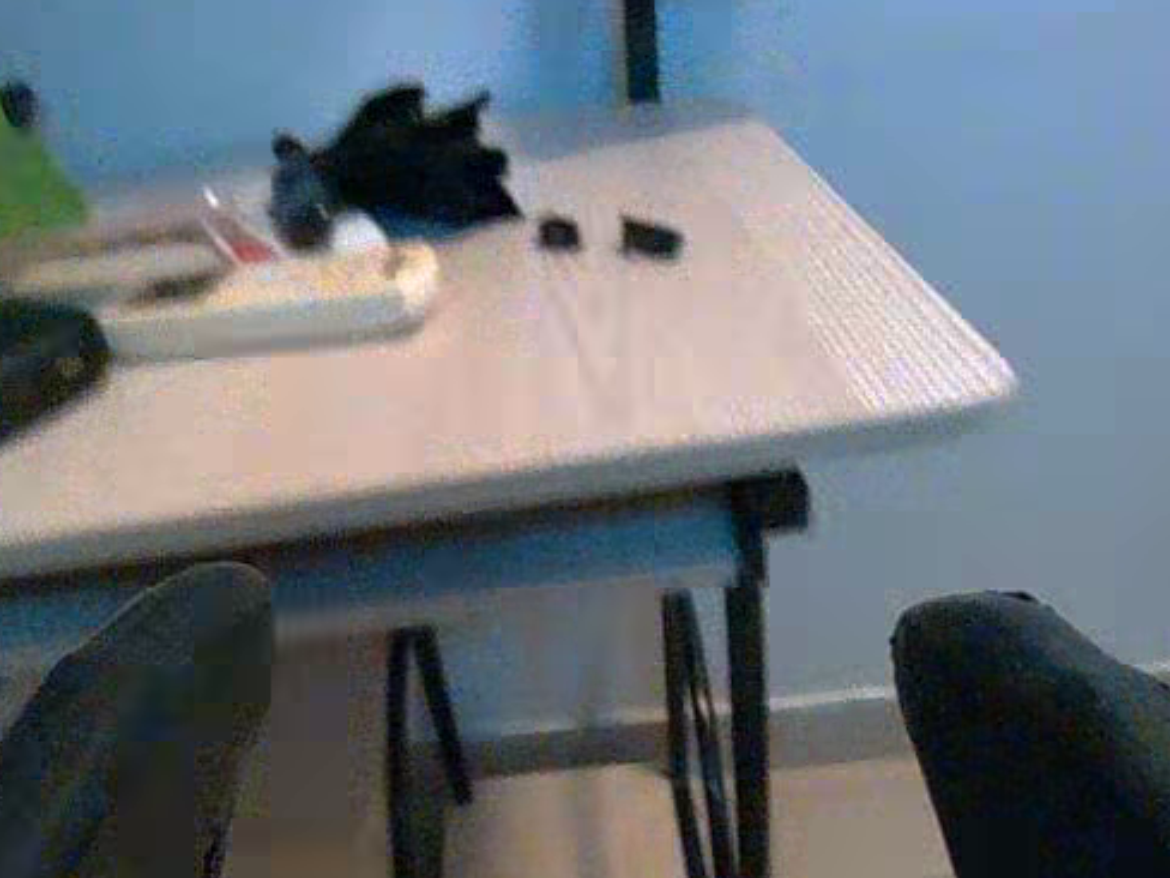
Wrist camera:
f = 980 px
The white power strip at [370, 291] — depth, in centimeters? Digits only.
36.4
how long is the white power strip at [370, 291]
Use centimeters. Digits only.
12.8
